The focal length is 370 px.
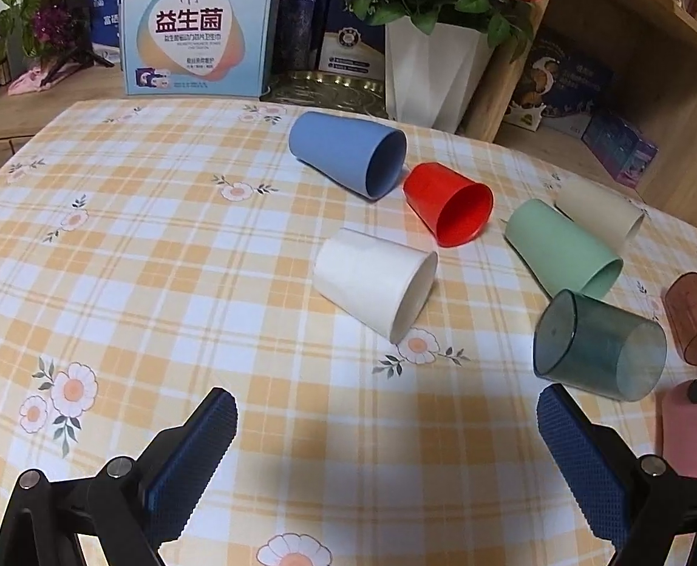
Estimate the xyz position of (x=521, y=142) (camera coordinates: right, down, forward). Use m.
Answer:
(0.320, -0.265, 0.611)

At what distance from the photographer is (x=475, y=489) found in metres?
0.19

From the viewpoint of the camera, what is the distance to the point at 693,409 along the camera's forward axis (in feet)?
0.59

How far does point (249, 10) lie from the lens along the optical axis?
1.448 ft

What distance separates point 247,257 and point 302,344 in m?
0.09

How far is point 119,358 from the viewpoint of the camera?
0.21 metres

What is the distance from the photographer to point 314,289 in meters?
0.27

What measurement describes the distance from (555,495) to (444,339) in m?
0.14

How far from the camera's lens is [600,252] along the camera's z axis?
0.834 feet

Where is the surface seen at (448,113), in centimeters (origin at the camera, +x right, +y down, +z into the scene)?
(14.4, -25.4, 50.1)

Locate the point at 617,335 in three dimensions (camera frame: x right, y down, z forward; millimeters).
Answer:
(182, 37, 206)

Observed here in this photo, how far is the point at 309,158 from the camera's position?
1.175ft

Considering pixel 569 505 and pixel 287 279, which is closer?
pixel 569 505

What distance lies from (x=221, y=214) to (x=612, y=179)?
2.419 feet

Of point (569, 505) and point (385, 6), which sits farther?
point (385, 6)

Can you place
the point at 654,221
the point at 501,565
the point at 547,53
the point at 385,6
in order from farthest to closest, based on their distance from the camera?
the point at 547,53 → the point at 654,221 → the point at 385,6 → the point at 501,565

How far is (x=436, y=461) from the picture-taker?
200mm

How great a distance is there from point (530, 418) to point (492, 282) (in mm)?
128

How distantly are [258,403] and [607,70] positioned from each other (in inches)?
36.22

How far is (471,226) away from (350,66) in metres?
0.53

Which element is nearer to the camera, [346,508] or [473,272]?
[346,508]

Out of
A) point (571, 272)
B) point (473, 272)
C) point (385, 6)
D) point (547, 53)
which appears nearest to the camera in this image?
point (571, 272)

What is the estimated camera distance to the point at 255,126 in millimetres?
430
